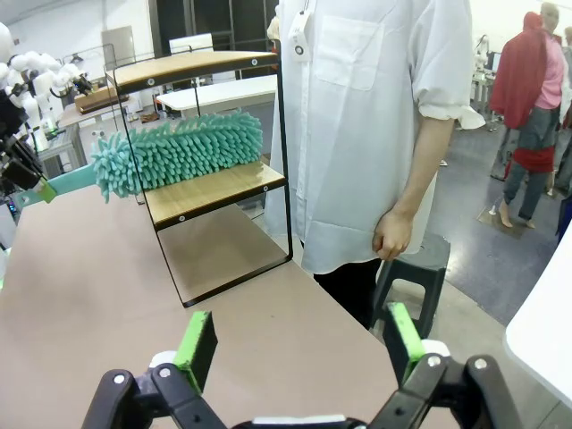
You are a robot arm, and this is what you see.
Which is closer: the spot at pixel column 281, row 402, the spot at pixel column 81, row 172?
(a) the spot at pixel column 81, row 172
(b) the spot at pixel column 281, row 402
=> (b)
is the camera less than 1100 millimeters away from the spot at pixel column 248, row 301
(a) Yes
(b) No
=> (a)
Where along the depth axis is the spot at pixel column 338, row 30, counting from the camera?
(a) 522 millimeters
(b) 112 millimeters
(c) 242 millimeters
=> (a)
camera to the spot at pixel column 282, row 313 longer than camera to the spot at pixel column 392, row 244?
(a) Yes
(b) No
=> (b)
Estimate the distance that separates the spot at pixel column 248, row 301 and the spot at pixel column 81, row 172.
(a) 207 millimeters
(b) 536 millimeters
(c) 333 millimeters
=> (c)
